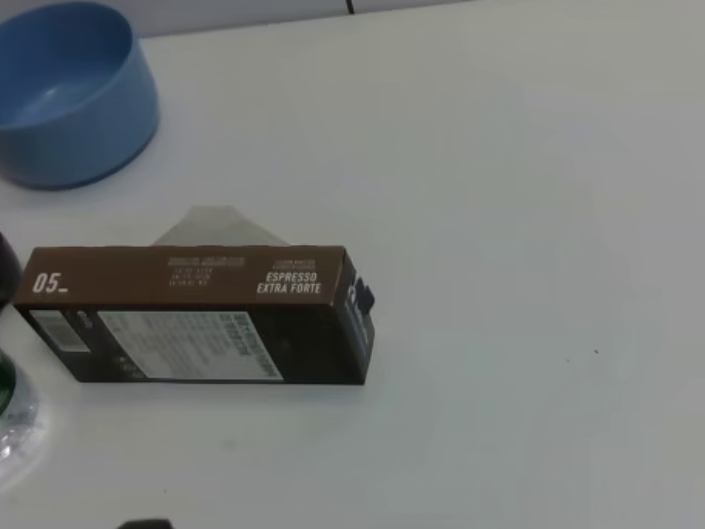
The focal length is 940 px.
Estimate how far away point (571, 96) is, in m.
0.572
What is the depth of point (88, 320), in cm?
41.4
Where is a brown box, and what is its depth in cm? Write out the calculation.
Location: (159, 313)
Edges: (23, 315), (369, 315)
Apparent size = 369 − 23 = 346 px
Actual size ≈ 15.0 cm
Distance = focal length × actual size ÷ apparent size = 940 × 15.0 ÷ 346 = 40.8 cm
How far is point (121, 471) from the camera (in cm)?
43.6
